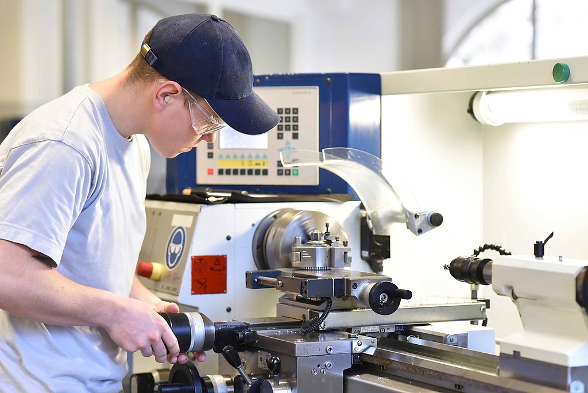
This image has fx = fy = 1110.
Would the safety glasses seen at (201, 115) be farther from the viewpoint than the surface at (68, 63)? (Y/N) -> N
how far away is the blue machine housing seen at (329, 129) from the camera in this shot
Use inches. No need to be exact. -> 109in
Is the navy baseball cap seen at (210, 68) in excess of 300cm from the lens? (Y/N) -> N
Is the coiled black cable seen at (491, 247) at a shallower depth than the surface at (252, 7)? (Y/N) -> Y
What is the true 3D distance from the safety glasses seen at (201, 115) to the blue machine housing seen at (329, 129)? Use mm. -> 720mm
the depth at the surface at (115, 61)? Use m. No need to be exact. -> 3.12m
